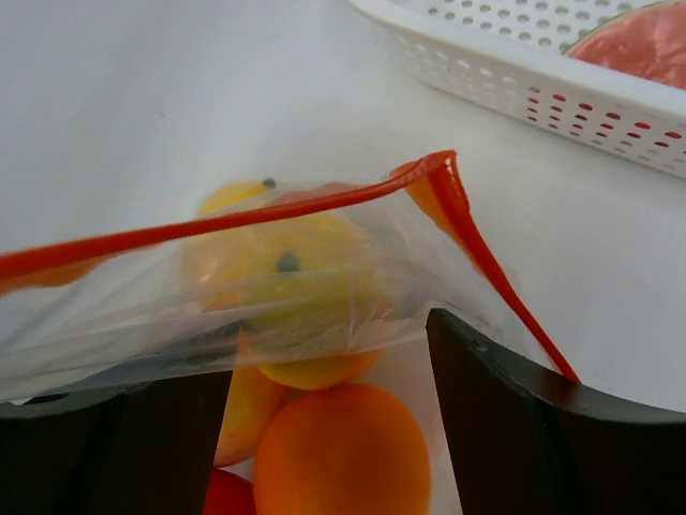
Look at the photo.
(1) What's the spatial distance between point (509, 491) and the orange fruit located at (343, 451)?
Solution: Approx. 3.4 inches.
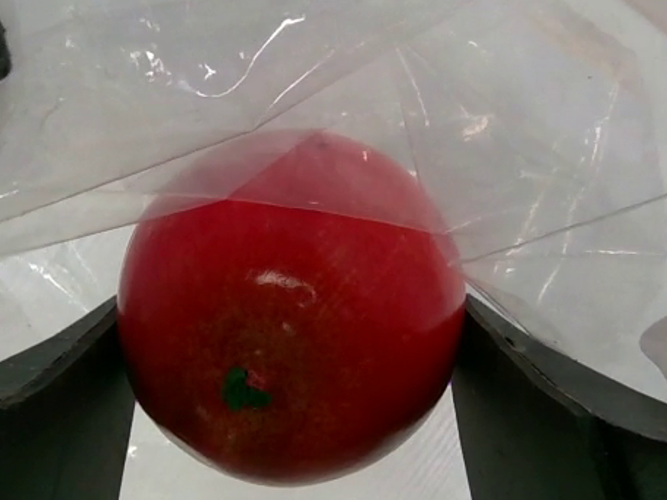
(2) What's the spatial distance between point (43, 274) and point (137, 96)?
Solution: Approx. 3.8 inches.
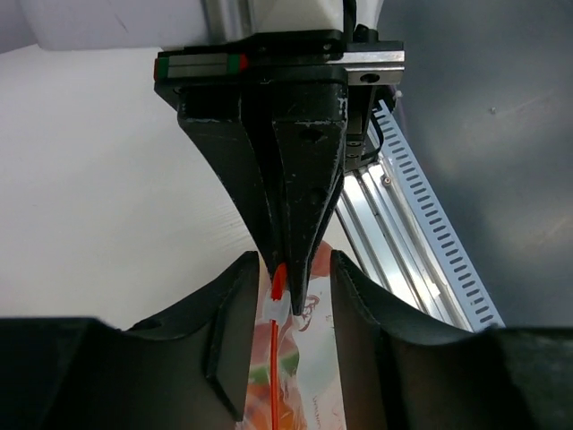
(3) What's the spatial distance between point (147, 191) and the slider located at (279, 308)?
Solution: Approx. 13.8 inches.
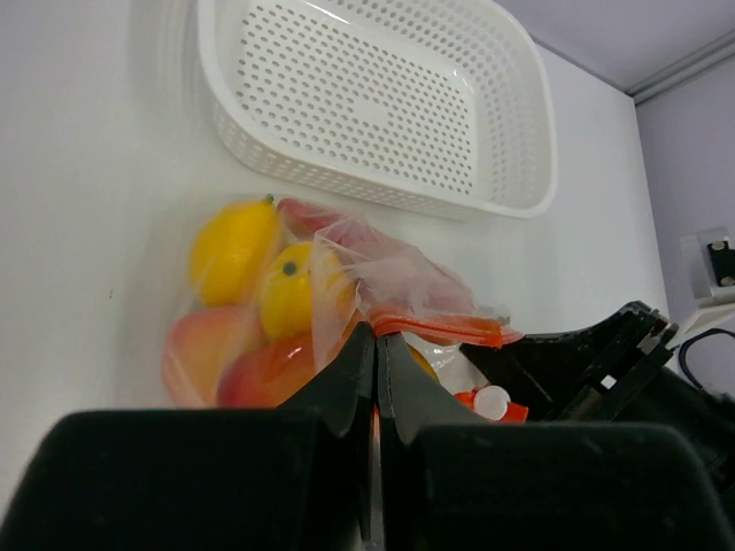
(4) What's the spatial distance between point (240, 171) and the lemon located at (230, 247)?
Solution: Approx. 4.2 inches.
